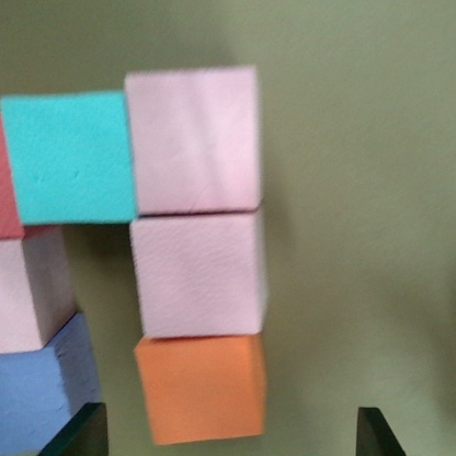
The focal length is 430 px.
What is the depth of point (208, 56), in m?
0.239
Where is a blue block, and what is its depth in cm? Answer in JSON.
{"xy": [16, 399], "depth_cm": 22.8}
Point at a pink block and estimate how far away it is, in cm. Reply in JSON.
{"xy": [194, 120], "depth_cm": 19.2}
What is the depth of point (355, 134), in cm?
24.6
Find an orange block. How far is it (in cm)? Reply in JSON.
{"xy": [204, 384], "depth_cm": 22.0}
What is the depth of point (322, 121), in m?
0.245
